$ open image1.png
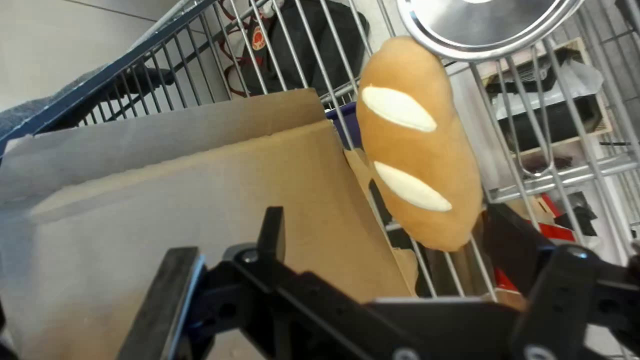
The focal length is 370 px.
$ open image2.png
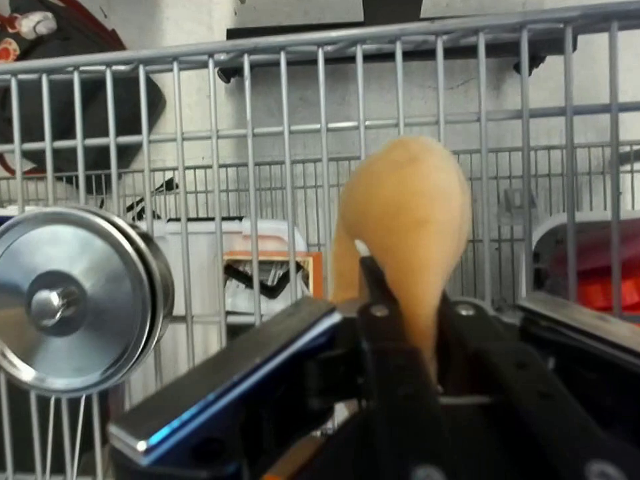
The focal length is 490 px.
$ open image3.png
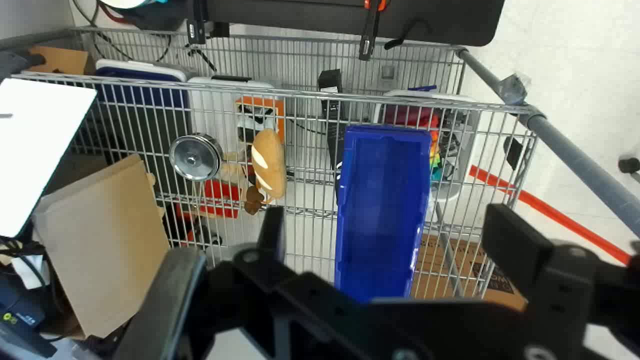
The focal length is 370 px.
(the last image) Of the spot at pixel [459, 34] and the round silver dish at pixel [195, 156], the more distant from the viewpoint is the round silver dish at pixel [195, 156].
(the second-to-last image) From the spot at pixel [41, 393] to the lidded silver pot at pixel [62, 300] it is 0.050 metres.
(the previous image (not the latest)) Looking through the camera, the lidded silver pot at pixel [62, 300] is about 0.244 metres away.
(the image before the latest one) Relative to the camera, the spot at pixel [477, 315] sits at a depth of 0.127 metres.
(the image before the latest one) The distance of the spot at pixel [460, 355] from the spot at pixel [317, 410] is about 0.037 metres.
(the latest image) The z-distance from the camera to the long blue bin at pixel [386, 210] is 0.711 metres.
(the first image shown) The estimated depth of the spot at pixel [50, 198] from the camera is 0.176 metres.
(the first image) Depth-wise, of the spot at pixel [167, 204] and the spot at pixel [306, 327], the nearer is the spot at pixel [306, 327].
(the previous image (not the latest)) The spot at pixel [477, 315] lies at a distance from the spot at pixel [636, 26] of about 0.214 metres.
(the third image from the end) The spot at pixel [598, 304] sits 0.115 metres from the camera.
